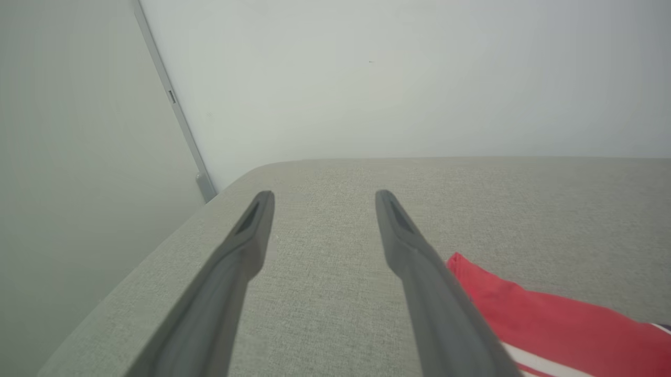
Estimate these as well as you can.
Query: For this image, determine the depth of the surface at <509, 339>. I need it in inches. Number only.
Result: 6.9
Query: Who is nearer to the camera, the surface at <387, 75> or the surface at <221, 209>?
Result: surface at <221, 209>
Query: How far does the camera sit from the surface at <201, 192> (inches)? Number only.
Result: 36.5
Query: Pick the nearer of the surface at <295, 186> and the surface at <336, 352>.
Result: surface at <336, 352>
